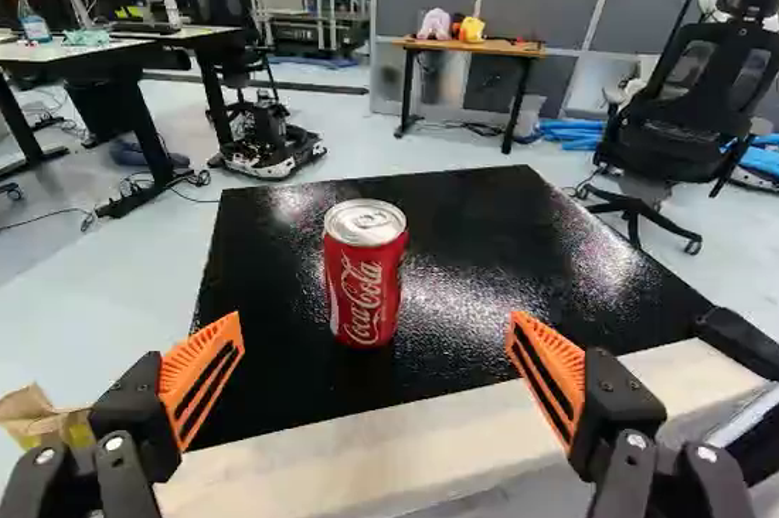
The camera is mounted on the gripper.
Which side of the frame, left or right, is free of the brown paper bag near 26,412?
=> Right.
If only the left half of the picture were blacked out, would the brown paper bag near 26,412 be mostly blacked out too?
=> Yes.
